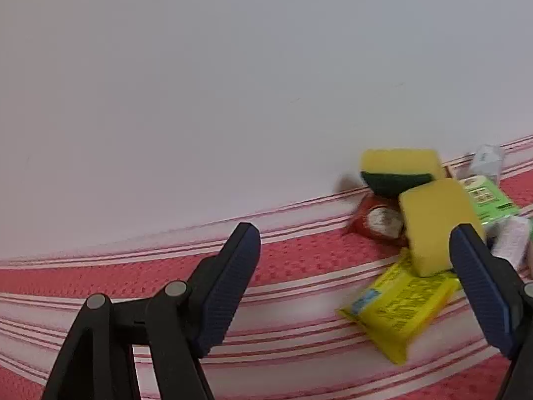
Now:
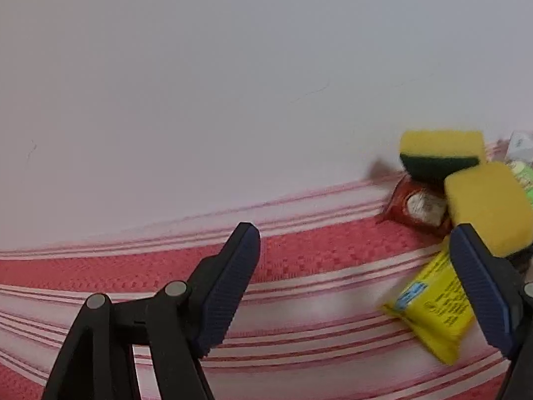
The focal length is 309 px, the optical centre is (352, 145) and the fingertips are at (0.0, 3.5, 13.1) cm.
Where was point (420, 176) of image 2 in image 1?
[380, 192]
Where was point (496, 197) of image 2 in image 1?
[447, 211]
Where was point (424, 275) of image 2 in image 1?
[378, 283]
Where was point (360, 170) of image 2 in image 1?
[329, 185]
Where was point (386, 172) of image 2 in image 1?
[353, 187]
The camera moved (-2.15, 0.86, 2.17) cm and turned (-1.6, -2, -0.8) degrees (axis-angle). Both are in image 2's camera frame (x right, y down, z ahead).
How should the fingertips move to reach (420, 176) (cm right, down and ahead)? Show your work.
Same point in image 1: (380, 192)
Lens distortion: small
Without the rotation = (380, 192) rotated by (1.6, 2, 0.8) degrees = (390, 184)
Disparity in x = 390 − 420 = -30 px
Pixels from centre = 390 − 352 = 38 px
Depth = (focal length × move right − pixels from centre × move ahead) ÷ disparity = (309 × (-2.15) − 38 × 2.17) ÷ (-30) = (-664.35 − 82.46) ÷ (-30) = -746.81 ÷ (-30) = 24.9 cm
Right of the camera = (x − centre x) × depth ÷ focal length = (420 − 352) × 24.9 ÷ 309 = 5.5 cm
Down from the camera = (y − centre y) × depth ÷ focal length = (176 − 145) × 24.9 ÷ 309 = 2.5 cm
From the fingertips = (right, down, depth) − fingertips = (5.5, 2.5, 24.9) − (0.0, 3.5, 13.1) = (5.5, -1.0, 11.8) cm
Is that point where the fingertips would close? no
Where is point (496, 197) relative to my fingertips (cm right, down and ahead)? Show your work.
Same point in image 1: (447, 211)
Lens distortion: too large to triangulate
Depth ≈ 18.6 cm
Right of the camera ≈ 9.4 cm
Down from the camera ≈ 3.4 cm
From the fingertips = (right, down, depth) − fingertips = (9.4, 3.4, 18.6) − (0.0, 3.5, 13.1) = (9.4, -0.1, 5.5) cm
Is that point where the fingertips would close? no
